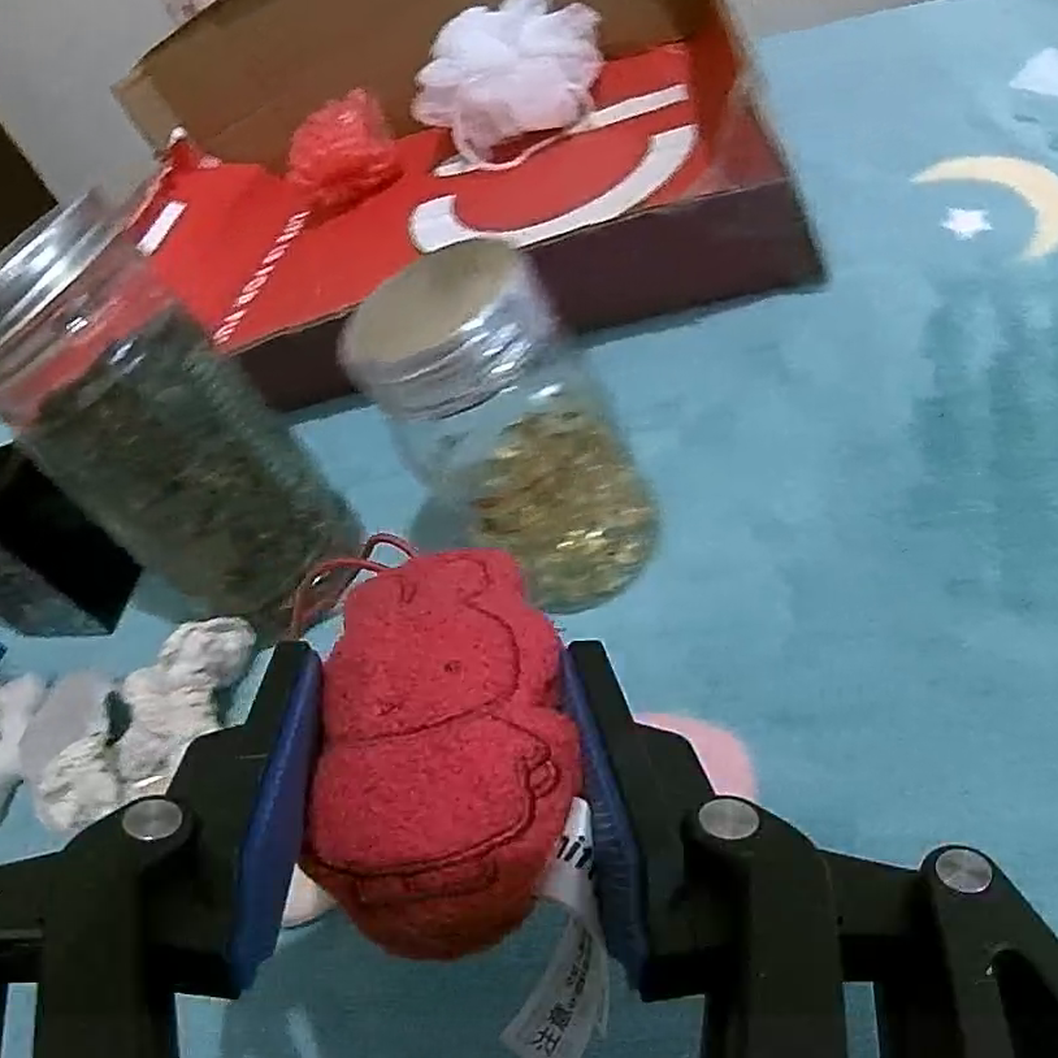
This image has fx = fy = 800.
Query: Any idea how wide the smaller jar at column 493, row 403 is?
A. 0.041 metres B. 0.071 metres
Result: A
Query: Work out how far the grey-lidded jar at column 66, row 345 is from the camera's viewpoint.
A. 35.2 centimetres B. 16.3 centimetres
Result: B
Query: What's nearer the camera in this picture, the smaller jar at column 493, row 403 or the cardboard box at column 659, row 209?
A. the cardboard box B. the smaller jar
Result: B
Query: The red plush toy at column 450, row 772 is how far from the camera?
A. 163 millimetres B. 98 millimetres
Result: B
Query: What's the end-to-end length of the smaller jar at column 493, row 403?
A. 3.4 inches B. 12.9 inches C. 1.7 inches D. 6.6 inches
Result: A
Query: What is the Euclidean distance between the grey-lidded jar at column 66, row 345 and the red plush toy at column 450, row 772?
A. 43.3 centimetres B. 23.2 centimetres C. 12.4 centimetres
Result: C
